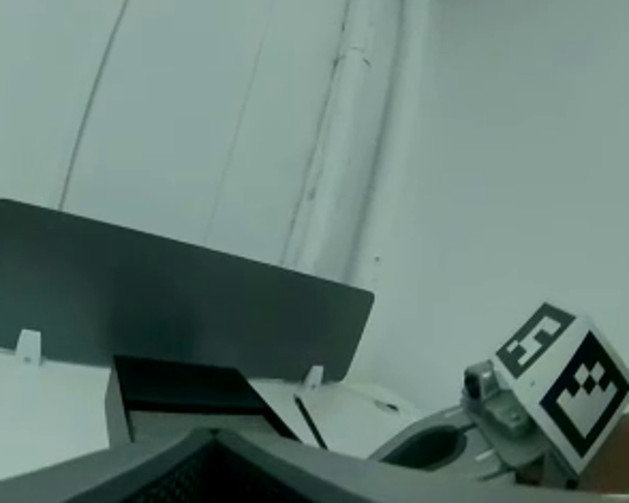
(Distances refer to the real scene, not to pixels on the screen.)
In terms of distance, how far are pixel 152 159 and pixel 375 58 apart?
28.31 inches

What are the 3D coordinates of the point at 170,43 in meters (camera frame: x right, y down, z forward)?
(-0.263, -0.430, 0.547)

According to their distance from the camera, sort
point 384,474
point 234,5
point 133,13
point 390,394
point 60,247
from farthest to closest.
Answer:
point 390,394
point 234,5
point 133,13
point 60,247
point 384,474

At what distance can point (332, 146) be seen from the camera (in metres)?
0.736

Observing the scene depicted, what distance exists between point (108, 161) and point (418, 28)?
979 millimetres

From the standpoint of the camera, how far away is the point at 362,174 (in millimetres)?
910

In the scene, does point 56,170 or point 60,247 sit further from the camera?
point 56,170

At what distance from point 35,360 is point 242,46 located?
2.482 ft

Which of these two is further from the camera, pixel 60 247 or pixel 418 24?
pixel 418 24

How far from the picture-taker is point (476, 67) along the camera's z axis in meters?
1.016

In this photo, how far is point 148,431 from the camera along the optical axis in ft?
0.910

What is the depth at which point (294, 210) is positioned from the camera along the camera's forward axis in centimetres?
79.1

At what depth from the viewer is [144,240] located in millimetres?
455

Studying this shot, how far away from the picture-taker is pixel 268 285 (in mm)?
618

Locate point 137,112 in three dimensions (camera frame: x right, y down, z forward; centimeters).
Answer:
(-32.1, -27.7, 52.9)

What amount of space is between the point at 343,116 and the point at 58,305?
2.301ft

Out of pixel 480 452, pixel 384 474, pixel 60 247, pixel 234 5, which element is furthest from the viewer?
pixel 234 5

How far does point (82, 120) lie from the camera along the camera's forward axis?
18.17 inches

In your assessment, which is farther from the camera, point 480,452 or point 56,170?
point 56,170

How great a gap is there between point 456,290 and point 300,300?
48.3 centimetres

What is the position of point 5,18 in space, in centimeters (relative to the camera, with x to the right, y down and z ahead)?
(-50.8, -44.8, 33.3)

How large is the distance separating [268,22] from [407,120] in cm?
44.9

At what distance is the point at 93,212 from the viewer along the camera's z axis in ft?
1.640
